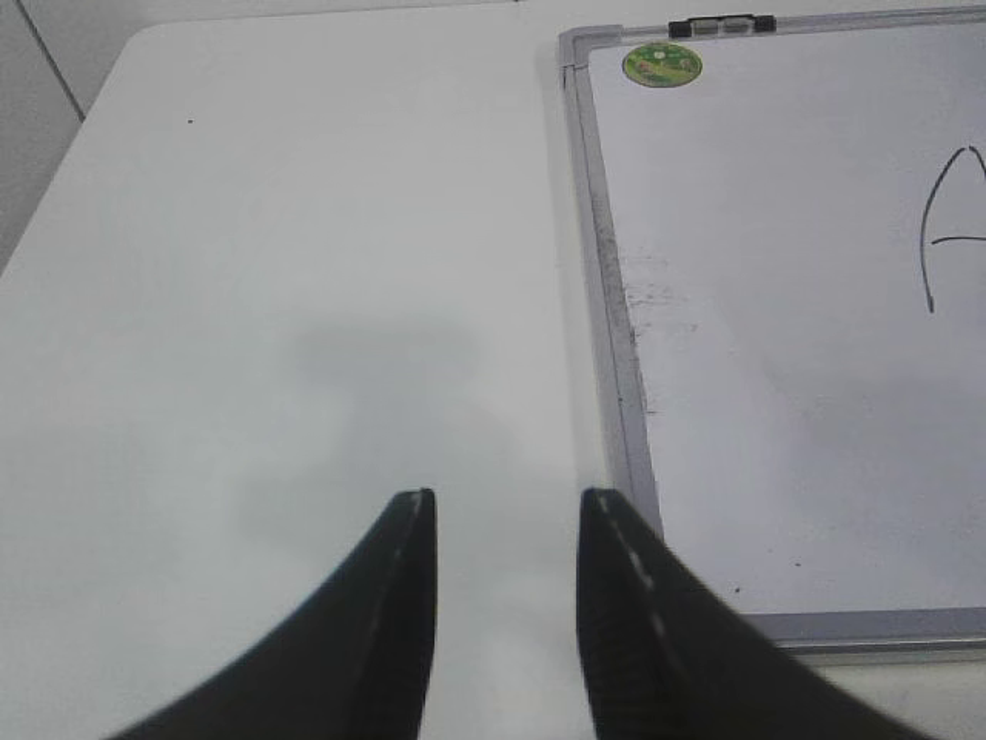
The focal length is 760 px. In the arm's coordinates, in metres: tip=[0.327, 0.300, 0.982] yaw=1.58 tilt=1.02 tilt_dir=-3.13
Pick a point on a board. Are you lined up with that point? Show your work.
Board: at (801, 309)
Where the gripper would land if it went straight down: below the image
Offset right in the image ~ 0.154 m
Offset up in the image ~ 0.212 m
Image right, in the arm's axes = (cos(yaw), sin(yaw)) = (cos(1.58), sin(1.58)) = (-0.009, 1.000)
Image up, in the arm's axes = (-sin(yaw), cos(yaw)) = (-1.000, -0.009)
Move = offset right * image right + offset up * image up = 0.154 * (-0.009, 1.000) + 0.212 * (-1.000, -0.009) = (-0.213, 0.152) m
Goal = tip + move = (0.327, 0.300) + (-0.213, 0.152) = (0.114, 0.452) m
Length of the move = sqrt((-0.213)**2 + 0.152**2) = 0.262 m
Lined up (within 0.02 m)? 0.262 >= 0.02, so no
